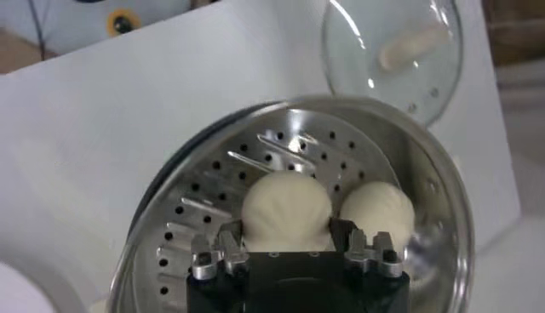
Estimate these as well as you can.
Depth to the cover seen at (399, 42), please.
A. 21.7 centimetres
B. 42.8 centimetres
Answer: B
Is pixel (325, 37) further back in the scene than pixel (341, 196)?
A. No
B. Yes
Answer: B
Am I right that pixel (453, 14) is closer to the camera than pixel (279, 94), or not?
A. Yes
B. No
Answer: B
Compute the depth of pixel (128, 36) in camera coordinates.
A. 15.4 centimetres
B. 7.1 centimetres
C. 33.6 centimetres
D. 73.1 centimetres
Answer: C
